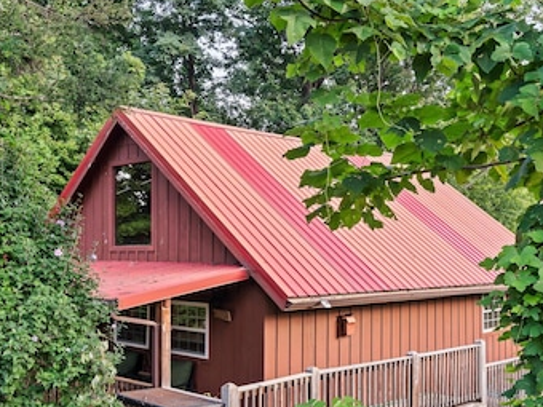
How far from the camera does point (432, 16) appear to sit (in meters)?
3.18

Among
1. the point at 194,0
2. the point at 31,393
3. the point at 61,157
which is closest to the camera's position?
the point at 31,393

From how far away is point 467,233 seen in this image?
548 inches

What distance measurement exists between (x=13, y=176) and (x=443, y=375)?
7.16m

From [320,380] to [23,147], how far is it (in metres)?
4.65

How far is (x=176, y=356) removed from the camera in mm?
9950

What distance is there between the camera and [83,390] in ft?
18.0

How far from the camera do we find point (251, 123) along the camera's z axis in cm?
2430

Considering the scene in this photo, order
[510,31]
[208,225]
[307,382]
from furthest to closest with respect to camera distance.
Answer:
1. [208,225]
2. [307,382]
3. [510,31]

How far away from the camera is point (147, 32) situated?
23862 millimetres

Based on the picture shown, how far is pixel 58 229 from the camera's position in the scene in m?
5.88

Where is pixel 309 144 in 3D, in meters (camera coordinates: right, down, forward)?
(0.22, -0.34, 3.62)

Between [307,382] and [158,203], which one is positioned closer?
[307,382]

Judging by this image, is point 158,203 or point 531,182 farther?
point 158,203

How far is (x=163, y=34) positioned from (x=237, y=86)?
11.1 ft

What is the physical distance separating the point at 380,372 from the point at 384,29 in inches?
267

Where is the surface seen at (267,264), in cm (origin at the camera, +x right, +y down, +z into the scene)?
(-5, 87, 870)

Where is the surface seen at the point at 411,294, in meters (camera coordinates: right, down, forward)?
(2.33, 1.52, 10.06)

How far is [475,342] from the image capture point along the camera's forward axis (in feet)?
36.5

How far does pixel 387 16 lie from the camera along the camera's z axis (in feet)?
9.25

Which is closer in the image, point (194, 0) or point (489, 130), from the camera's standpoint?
point (489, 130)

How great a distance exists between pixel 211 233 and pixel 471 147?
19.6 ft

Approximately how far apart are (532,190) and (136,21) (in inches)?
828
